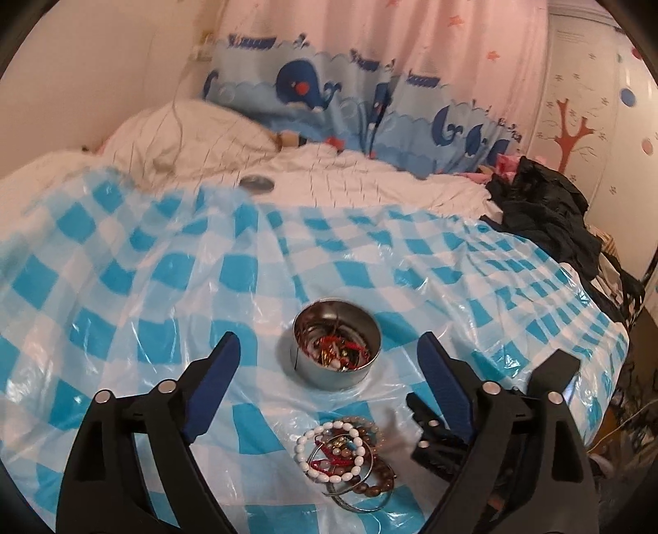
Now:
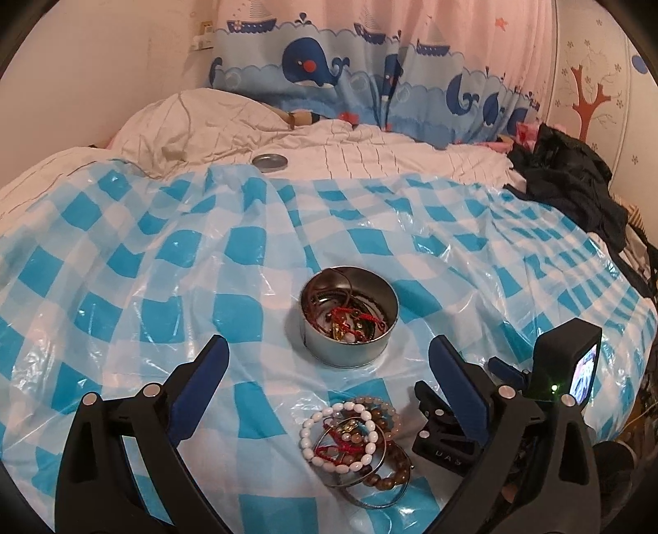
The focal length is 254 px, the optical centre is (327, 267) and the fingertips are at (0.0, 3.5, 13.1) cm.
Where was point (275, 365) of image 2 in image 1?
[270, 388]
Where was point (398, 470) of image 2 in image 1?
[383, 479]
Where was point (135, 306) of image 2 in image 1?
[132, 326]
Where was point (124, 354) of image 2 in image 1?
[121, 373]
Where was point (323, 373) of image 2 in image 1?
[313, 396]
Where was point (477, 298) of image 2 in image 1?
[452, 328]
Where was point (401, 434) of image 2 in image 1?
[385, 449]
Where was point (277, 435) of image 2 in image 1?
[275, 451]
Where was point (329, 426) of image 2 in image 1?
[320, 442]
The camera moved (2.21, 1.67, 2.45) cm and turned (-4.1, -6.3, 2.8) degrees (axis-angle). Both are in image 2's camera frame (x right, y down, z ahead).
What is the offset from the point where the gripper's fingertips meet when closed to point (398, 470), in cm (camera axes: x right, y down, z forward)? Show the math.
Same point in image 1: (383, 479)
Lens distortion: too large to triangulate
Estimated depth: about 14.7 cm
Right of the camera: about 5.6 cm
Down from the camera: about 16.1 cm
Offset = (right, down, depth) - fingertips = (5.6, 16.1, 14.7) - (0.0, 3.5, 13.1) = (5.6, 12.6, 1.6) cm
Would the fingertips close on that exact spot? no
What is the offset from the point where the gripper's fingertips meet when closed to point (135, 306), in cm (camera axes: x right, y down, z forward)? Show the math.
Same point in image 1: (132, 326)
Lens distortion: significant, but it mostly cancels in the depth
Without the rotation = (132, 326) rotated by (4.1, 6.3, -2.8) degrees = (178, 312)
Parallax in x = 178 - 135 = 43 px
Pixels from centre = 178 - 327 = -149 px
Depth = (focal length * move right - pixels from centre * move ahead) / parallax = (254 * 2.21 - (-149) * 2.45) / 43 = (561.34 - (-365.05)) / 43 = 926.39 / 43 = 21.5 cm
Right of the camera: about -20.8 cm
Down from the camera: about 4.3 cm
Offset = (right, down, depth) - fingertips = (-20.8, 4.3, 21.5) - (0.0, 3.5, 13.1) = (-20.8, 0.8, 8.4) cm
Would the fingertips close on that exact spot? no
